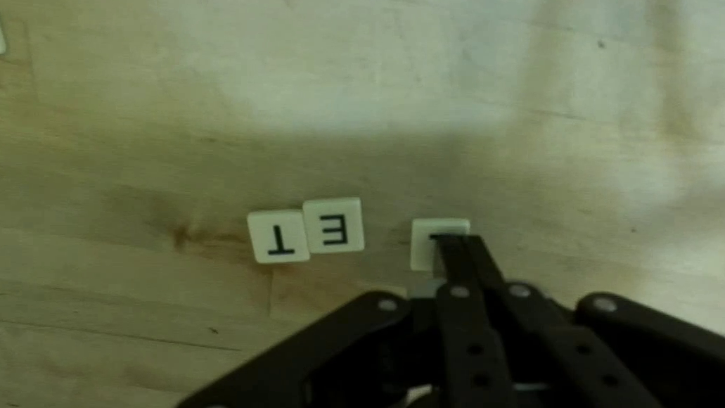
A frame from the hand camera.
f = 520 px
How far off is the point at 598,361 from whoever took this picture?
0.092 meters
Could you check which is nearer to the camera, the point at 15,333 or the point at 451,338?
the point at 451,338
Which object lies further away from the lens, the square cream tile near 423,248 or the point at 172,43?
the square cream tile near 423,248
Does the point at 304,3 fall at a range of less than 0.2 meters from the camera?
yep
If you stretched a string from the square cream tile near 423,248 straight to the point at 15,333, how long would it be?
0.162 meters
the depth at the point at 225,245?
0.178 meters
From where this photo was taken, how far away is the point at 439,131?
0.157 meters
